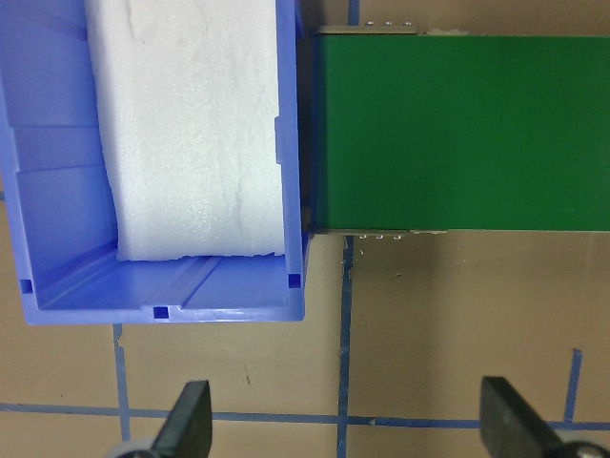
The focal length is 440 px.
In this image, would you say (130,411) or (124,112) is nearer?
(124,112)

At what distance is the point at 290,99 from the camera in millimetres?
278

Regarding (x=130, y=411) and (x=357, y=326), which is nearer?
(x=357, y=326)

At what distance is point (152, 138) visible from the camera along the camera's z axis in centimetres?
39.2

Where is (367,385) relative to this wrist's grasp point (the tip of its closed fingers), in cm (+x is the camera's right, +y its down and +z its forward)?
(5.1, 10.8, 31.0)

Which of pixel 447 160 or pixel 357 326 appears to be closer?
pixel 447 160

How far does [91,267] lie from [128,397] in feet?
0.605

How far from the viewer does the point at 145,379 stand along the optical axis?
0.481 meters

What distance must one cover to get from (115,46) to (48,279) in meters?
0.203

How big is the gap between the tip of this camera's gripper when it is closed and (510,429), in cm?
5.8

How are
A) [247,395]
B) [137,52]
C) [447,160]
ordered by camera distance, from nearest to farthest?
[447,160] < [137,52] < [247,395]

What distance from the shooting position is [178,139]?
0.391m

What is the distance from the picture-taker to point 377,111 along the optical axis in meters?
0.345

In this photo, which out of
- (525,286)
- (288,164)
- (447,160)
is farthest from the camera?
(525,286)

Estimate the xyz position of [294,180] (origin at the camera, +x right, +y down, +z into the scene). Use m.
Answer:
(-0.008, -0.033, 0.288)

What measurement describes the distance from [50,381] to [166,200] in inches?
10.31

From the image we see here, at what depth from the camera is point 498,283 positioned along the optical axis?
0.442 metres

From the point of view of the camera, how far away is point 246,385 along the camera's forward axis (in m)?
0.477

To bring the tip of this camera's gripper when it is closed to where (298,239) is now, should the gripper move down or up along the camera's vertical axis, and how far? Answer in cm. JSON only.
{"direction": "up", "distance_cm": 5.2}

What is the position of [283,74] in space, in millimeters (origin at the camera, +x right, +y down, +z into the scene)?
(-15, -97, 275)

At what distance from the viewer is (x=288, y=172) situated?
0.943 feet

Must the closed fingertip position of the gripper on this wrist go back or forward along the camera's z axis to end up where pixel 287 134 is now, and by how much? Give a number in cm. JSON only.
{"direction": "forward", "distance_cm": 12.2}

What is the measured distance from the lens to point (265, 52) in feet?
1.227

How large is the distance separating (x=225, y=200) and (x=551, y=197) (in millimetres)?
273

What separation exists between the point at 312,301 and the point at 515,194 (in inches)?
8.47

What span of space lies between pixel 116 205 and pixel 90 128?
71 millimetres

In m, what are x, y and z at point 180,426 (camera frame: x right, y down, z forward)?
(-0.034, 0.052, 0.117)
